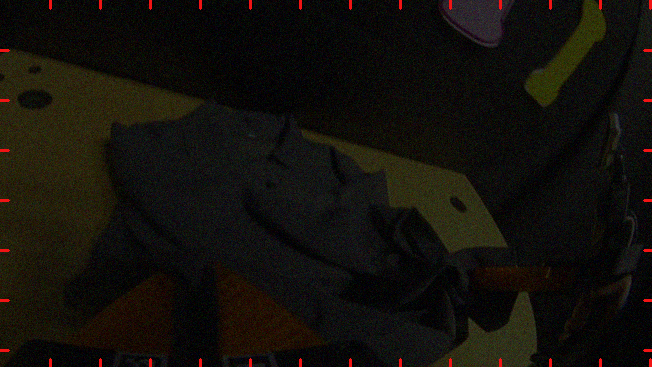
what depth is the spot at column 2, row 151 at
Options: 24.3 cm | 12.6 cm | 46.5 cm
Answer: 24.3 cm
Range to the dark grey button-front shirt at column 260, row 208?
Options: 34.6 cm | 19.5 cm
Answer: 34.6 cm
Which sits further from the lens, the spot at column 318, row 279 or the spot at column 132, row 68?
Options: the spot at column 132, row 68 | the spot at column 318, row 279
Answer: the spot at column 132, row 68
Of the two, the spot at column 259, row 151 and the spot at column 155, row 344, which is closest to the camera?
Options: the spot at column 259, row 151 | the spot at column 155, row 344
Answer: the spot at column 155, row 344
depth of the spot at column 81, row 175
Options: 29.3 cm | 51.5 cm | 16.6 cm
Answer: 29.3 cm
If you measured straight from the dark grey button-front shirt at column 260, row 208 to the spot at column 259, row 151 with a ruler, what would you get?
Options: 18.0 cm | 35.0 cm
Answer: 18.0 cm
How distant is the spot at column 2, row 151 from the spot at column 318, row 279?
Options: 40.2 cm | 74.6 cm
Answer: 40.2 cm
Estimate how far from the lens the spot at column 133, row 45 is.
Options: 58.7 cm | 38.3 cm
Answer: 38.3 cm
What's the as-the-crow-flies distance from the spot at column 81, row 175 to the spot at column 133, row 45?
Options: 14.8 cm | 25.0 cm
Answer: 25.0 cm
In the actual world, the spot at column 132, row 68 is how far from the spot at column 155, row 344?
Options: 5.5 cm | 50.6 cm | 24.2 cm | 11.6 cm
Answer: 50.6 cm
